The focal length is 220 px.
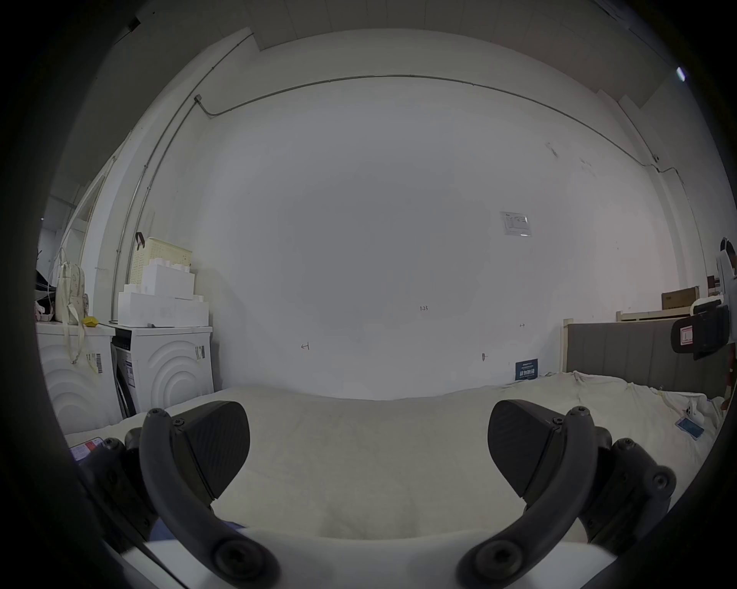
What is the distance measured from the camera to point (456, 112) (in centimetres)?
128.1

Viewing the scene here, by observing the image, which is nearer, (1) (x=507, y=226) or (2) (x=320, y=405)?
(2) (x=320, y=405)

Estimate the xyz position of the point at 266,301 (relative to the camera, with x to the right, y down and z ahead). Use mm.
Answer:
(-599, 36, 1188)

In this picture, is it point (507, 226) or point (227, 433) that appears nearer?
point (227, 433)

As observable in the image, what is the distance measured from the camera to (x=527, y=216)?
113.9 centimetres

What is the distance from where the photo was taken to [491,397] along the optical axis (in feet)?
2.78

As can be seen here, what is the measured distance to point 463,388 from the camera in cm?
104.8

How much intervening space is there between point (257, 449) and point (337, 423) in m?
0.33

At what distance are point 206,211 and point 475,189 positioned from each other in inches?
77.45

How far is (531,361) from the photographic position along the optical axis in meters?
1.03

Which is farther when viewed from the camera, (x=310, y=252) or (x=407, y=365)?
(x=310, y=252)

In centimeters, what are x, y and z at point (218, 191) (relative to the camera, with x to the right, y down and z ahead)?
(-119.5, -82.4, 133.1)

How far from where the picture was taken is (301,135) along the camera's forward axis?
4.357 ft

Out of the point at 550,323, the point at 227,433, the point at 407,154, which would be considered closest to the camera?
the point at 227,433

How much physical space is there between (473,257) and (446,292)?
263mm

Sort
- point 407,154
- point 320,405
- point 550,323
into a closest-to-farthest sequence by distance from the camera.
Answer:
point 320,405
point 550,323
point 407,154

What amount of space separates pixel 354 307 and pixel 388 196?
0.68 metres

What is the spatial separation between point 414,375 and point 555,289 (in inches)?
42.15

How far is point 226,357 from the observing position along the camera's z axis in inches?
46.10

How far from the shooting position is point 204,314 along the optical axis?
108.3 cm

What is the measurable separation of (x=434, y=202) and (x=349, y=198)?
51.1 cm

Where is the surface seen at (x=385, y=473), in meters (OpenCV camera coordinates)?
(0.041, 0.446, 0.425)

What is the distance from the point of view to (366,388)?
1.08 m
